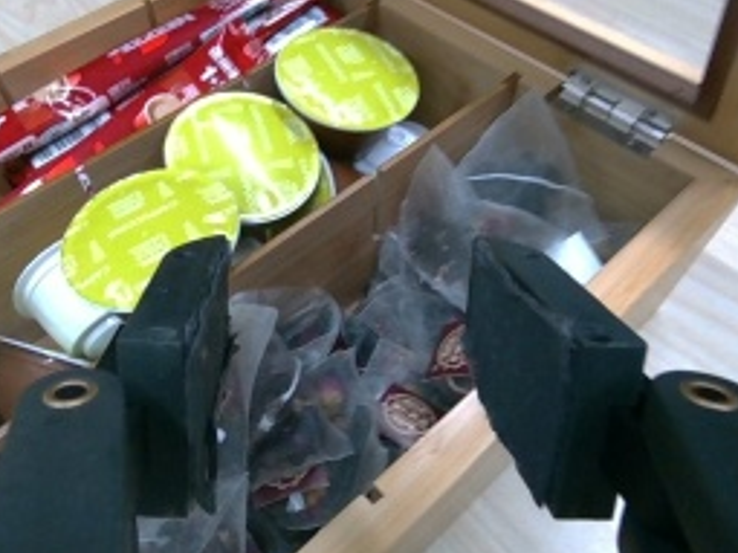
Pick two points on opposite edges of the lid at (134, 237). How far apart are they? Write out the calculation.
Real span ≈ 5.1 cm
Edge pixels: (71, 280), (218, 182)
Span in the image = √((218 − 71)² + (280 − 182)²) = 177 px
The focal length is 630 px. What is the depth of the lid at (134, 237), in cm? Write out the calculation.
Distance = focal length × real span / span in the image = 630 × 5.1 / 177 = 18.2 cm
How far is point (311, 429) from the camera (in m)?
0.16
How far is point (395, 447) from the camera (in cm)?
17.7
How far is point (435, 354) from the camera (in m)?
0.18
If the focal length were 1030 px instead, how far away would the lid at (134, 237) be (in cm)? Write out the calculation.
Distance = focal length × real span / span in the image = 1030 × 5.1 / 177 = 29.7 cm
